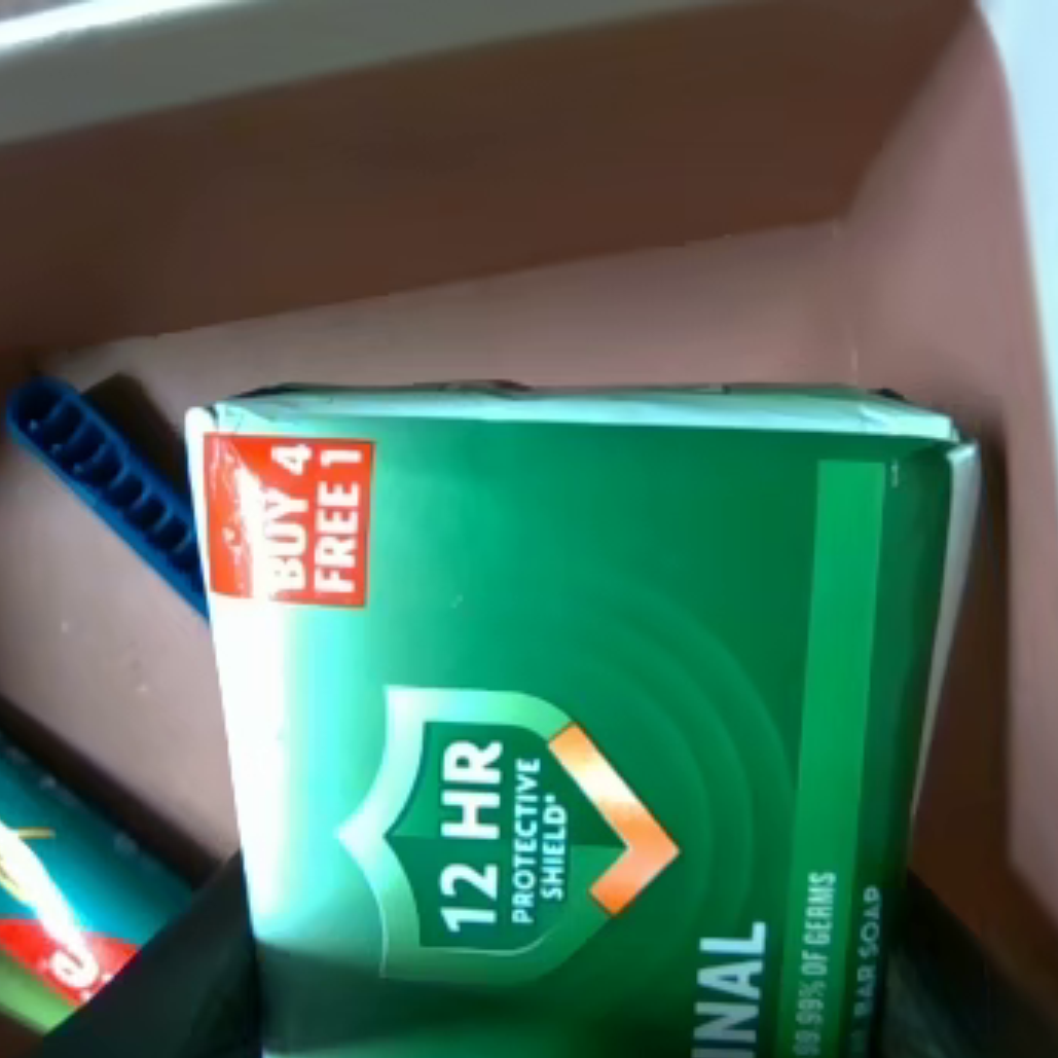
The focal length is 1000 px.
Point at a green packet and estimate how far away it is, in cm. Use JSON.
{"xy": [581, 603], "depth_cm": 6.3}
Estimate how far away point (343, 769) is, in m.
0.067
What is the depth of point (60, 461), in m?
0.150
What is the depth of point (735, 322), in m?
0.139
